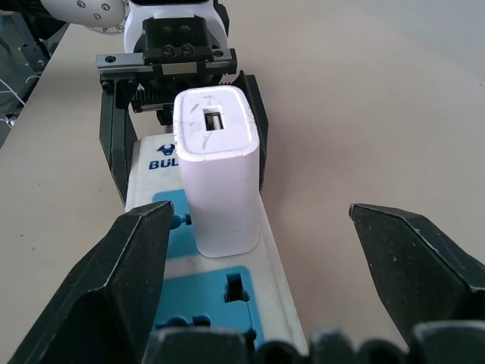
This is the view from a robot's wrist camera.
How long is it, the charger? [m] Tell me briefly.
Around 0.061 m, longest side.

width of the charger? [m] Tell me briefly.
Looks like 0.024 m.

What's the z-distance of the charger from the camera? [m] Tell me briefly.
The camera is 0.089 m from the charger.

